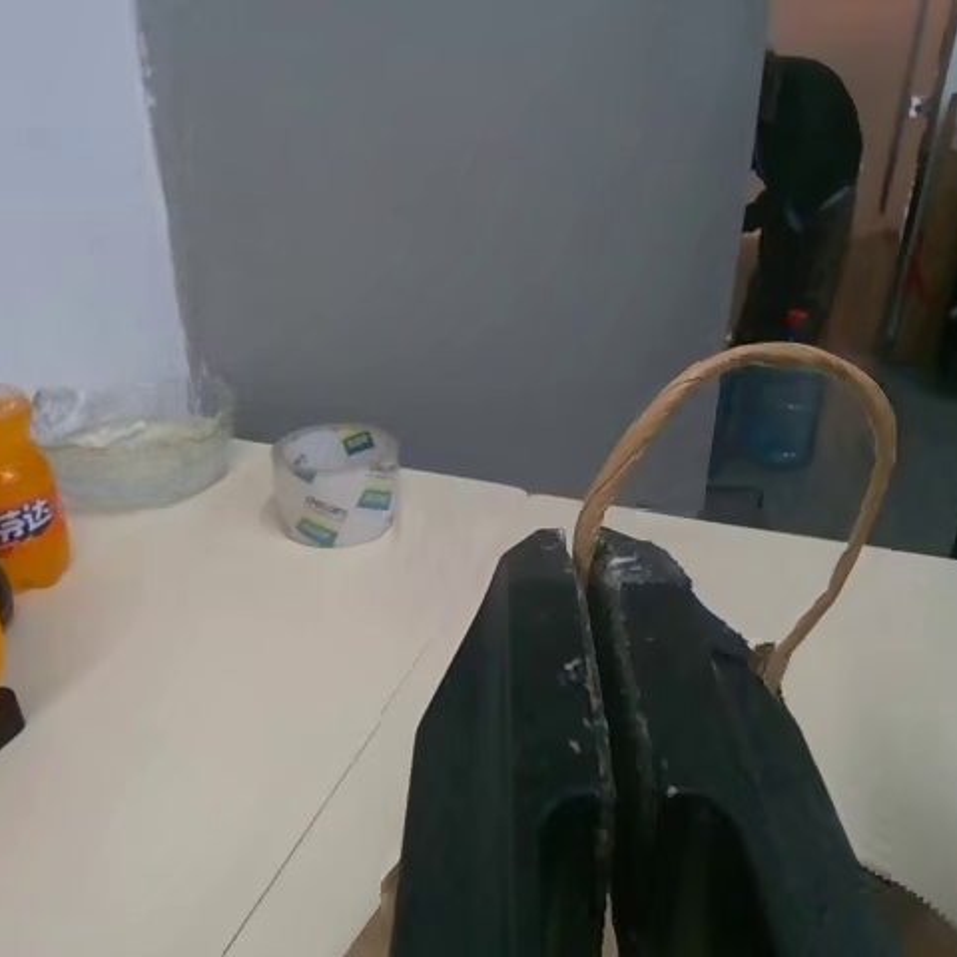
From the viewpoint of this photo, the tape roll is 21 in away.
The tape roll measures 3 in across.
